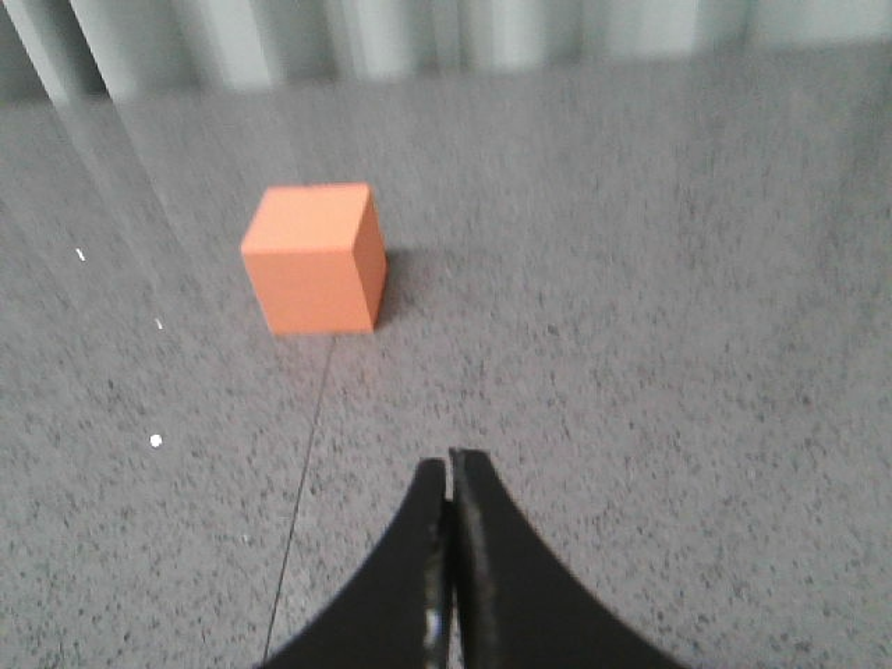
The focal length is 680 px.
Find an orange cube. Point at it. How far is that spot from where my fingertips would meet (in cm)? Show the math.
Where the fingertips would meet: at (459, 506), depth ≈ 11.7 cm
Orange cube: at (311, 244), depth ≈ 35.8 cm
Forward = object depth − fingertip depth = 35.8 − 11.7 = 24.1 cm
Right of the fingertips ≈ -7.1 cm
Down from the fingertips ≈ -7.0 cm
Distance = √(forward² + right² + down²) = √(24.1² + (-7.1)² + (-7.0)²) = 26.1 cm
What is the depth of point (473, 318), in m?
0.39
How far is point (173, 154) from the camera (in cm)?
57.6
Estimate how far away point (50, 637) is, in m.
0.28
